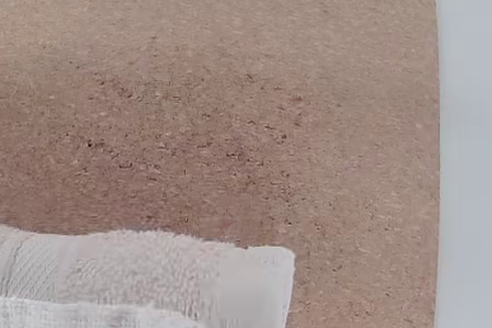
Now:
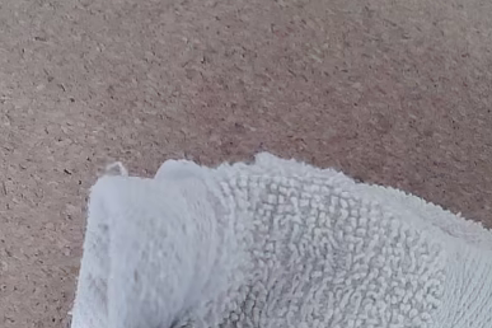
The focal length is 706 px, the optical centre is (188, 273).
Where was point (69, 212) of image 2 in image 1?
out of view
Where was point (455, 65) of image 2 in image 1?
out of view
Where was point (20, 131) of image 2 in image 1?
out of view
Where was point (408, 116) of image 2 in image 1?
out of view
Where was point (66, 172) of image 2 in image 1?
out of view
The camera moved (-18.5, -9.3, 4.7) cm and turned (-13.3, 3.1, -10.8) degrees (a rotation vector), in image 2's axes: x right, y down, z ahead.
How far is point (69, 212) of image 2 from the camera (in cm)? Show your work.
Same point in image 1: out of view, so can't triangulate
Estimated depth ≈ 16.1 cm
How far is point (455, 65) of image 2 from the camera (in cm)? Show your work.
Same point in image 1: out of view, so can't triangulate
Estimated depth ≈ 17.3 cm
